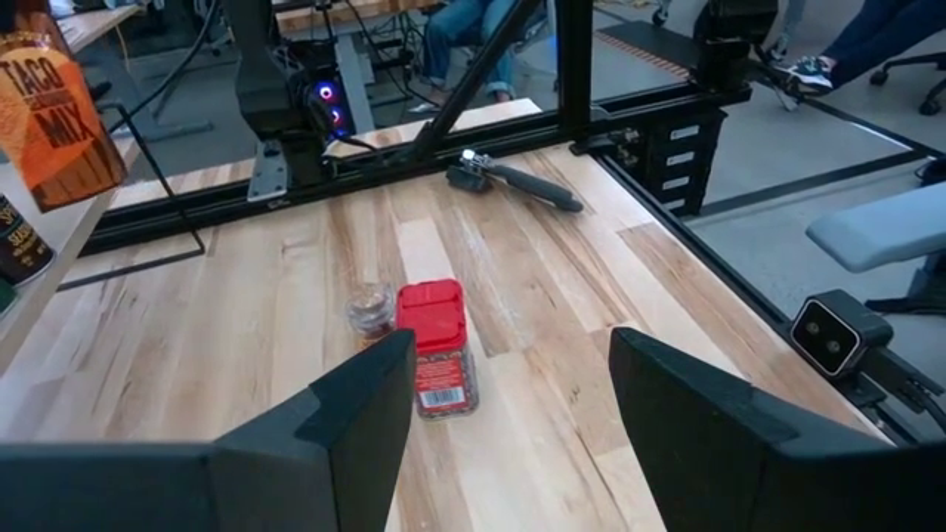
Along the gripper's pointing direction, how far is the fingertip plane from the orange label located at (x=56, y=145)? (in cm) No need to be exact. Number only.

25

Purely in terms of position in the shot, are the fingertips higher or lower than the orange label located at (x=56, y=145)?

Lower.

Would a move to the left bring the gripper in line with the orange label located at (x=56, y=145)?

Yes.

